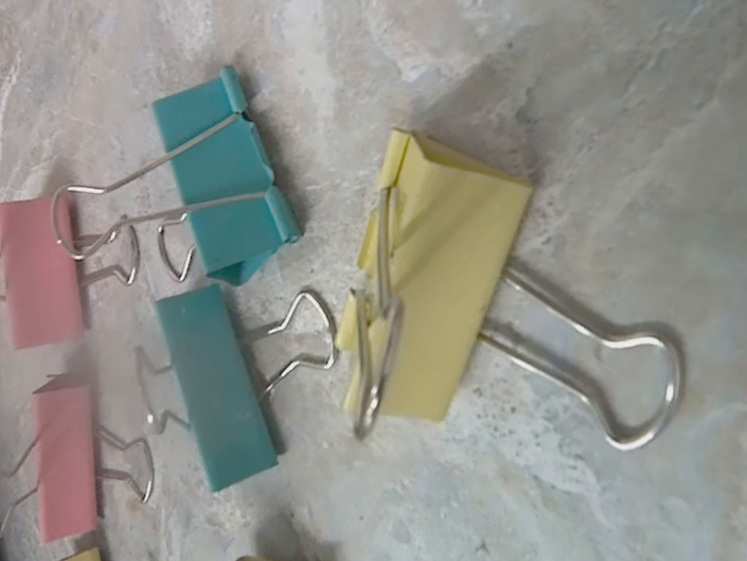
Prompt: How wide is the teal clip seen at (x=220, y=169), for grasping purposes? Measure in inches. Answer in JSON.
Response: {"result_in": 1.0}

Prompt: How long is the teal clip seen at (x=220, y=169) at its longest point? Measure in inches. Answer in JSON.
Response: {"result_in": 2.1}

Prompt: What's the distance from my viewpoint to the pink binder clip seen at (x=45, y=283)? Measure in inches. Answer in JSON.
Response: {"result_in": 10.3}

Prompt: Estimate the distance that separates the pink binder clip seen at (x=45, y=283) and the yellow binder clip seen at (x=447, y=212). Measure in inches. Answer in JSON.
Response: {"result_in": 7.0}

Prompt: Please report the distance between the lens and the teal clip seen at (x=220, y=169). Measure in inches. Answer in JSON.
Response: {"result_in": 7.6}

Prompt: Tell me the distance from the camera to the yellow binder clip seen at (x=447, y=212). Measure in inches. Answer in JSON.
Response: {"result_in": 5.3}

